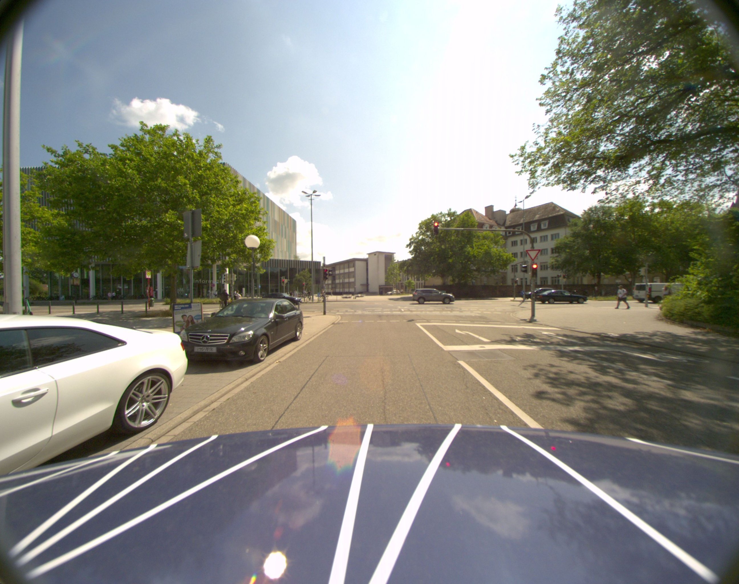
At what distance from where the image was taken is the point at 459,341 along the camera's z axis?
8195 millimetres

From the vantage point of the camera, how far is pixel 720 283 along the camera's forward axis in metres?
8.71

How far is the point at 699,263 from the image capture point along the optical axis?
11.0 m

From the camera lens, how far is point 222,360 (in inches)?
201

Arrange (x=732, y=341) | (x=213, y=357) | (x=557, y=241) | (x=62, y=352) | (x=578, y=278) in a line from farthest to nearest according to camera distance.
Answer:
(x=578, y=278), (x=557, y=241), (x=732, y=341), (x=213, y=357), (x=62, y=352)

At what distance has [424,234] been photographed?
52663mm

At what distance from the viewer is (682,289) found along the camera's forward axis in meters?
11.8

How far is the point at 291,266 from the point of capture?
235 feet

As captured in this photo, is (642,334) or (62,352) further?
(642,334)

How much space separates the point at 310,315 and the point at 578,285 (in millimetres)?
52658

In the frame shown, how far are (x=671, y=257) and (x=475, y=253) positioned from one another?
33194 mm

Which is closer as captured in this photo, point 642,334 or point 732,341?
point 732,341

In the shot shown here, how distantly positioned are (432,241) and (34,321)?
173 feet

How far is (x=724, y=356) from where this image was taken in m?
6.26

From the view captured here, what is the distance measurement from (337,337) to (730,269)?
15217 mm

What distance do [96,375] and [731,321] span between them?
15.1 metres

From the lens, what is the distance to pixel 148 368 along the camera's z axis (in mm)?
3074

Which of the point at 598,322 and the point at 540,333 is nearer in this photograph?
the point at 540,333

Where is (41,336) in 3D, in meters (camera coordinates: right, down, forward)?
(-3.20, 0.40, 2.52)

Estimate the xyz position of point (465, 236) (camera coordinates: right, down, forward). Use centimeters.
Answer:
(1704, -1043, 4667)

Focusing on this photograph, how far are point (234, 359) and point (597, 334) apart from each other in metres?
11.9

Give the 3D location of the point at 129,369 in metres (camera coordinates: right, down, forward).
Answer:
(-2.66, 0.82, 2.86)

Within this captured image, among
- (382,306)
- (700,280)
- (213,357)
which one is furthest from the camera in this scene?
(382,306)
